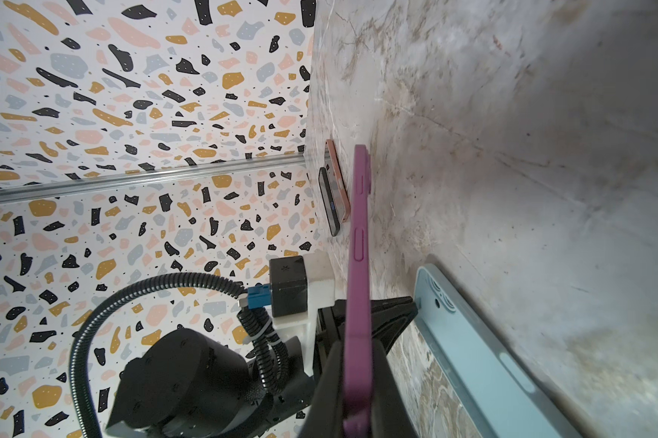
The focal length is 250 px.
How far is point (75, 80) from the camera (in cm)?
51.9
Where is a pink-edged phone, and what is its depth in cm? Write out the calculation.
Position in the image: (333, 170)
Edges: (325, 142), (346, 221)
Span in pixels = √((346 - 325)² + (221 - 142)²) = 82 px
Real span ≈ 16.7 cm
Distance = focal length × real span / span in pixels = 250 × 16.7 / 82 = 50.9 cm
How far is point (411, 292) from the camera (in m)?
0.276
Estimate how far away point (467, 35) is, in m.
0.150
